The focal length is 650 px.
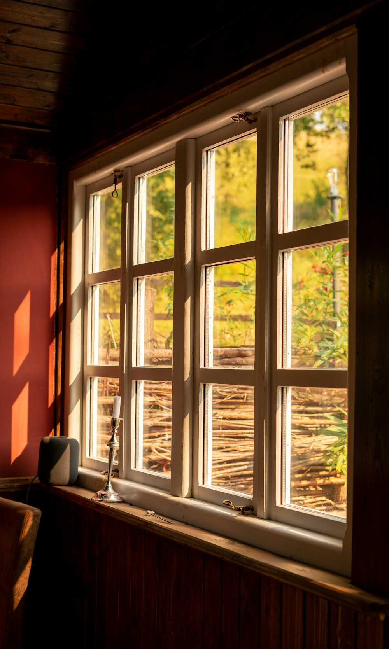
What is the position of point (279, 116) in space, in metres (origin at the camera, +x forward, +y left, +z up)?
(2.04, -0.27, 0.65)

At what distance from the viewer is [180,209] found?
8.05ft

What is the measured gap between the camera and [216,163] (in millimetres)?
2367

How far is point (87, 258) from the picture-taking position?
3.25 meters

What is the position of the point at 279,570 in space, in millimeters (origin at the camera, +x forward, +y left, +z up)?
(1735, -226, -659)

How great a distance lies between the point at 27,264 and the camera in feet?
10.7

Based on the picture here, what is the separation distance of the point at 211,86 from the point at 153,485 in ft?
5.02

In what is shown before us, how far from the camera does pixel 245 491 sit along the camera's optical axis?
2139 mm

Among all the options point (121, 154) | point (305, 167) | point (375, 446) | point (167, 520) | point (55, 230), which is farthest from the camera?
point (55, 230)

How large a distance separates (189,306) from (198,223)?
312mm

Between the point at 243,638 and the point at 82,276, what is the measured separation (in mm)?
1950

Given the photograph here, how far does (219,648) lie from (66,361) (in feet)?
5.52

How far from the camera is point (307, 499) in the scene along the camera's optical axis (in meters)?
1.91

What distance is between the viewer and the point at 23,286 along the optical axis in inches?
128

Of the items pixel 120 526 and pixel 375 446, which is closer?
pixel 375 446

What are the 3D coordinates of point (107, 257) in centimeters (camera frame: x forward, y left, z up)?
(312, 42, 32)

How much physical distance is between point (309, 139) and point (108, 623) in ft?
6.59

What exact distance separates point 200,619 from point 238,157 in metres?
1.54

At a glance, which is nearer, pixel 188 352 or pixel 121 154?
pixel 188 352

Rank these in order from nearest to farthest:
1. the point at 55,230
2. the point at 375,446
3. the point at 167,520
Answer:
the point at 375,446 < the point at 167,520 < the point at 55,230

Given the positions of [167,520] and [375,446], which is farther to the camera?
[167,520]

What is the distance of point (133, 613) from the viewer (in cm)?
245

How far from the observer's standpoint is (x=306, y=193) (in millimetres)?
1954
